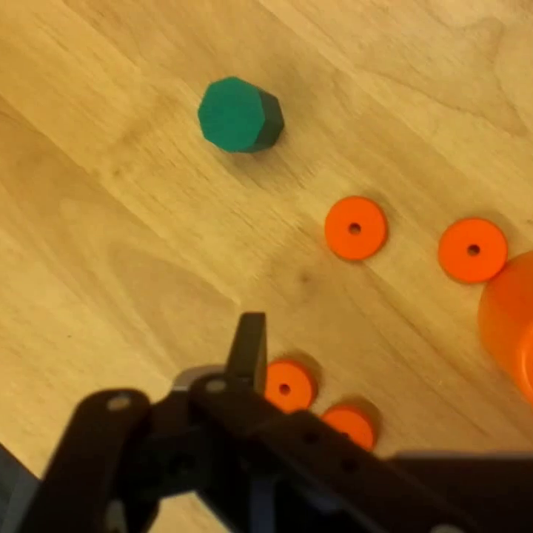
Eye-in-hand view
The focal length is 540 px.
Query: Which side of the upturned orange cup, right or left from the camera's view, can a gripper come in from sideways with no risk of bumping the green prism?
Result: Right.
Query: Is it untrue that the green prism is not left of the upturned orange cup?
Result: Yes.
